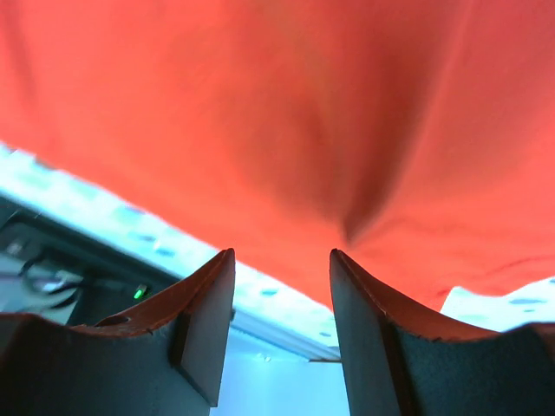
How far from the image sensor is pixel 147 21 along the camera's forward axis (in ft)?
0.314

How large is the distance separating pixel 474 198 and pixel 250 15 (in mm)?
110

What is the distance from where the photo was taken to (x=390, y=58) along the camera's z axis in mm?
95

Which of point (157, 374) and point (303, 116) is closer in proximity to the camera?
point (157, 374)

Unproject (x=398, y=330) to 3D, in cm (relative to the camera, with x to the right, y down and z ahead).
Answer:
(2.1, 2.1, 6.1)

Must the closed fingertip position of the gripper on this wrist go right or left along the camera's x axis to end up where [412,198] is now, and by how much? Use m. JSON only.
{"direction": "right", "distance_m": 0.055}

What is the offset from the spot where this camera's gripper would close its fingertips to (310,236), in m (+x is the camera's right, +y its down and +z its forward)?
(0.016, -0.006, 0.037)

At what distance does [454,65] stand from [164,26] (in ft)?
0.270

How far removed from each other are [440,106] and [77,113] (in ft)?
0.438

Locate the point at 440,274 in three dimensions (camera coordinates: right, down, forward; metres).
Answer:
(0.092, 0.036, 0.199)

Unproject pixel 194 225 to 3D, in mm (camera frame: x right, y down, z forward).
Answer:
(-53, 7, 200)

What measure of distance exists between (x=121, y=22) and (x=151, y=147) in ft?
0.181

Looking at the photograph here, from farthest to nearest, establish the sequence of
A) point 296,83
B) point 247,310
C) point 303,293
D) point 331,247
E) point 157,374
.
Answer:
point 247,310, point 303,293, point 331,247, point 296,83, point 157,374

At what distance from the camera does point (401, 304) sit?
3.31 inches

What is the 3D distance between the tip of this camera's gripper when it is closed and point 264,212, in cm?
3.2

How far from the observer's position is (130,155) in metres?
0.152

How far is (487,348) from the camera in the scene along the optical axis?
4.0 cm

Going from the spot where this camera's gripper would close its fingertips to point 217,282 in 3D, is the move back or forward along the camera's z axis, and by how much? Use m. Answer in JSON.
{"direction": "back", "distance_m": 0.042}

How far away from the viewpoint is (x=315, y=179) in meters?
0.145

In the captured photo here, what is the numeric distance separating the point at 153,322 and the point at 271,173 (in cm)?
9.0

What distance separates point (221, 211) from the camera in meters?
0.181

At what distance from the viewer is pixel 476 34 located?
0.086 metres

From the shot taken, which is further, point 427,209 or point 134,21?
point 427,209

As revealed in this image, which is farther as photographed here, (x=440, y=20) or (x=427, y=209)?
(x=427, y=209)

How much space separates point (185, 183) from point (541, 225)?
0.528 ft

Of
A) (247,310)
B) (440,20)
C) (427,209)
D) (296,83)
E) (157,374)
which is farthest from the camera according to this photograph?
(247,310)

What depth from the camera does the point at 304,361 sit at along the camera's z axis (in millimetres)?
488
